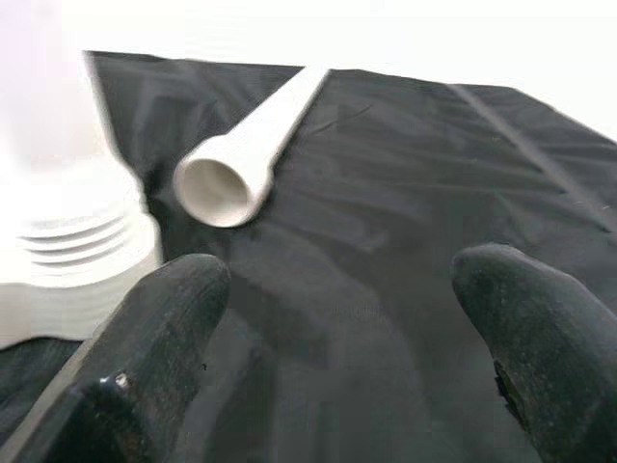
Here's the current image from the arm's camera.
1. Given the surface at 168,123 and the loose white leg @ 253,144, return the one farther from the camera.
the surface at 168,123
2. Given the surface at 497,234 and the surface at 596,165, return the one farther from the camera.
the surface at 596,165
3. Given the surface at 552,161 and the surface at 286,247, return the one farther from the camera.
the surface at 552,161
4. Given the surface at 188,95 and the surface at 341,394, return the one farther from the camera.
the surface at 188,95
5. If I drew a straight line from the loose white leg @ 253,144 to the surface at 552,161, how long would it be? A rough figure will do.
27 cm
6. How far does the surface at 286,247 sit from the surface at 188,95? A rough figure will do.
24 cm
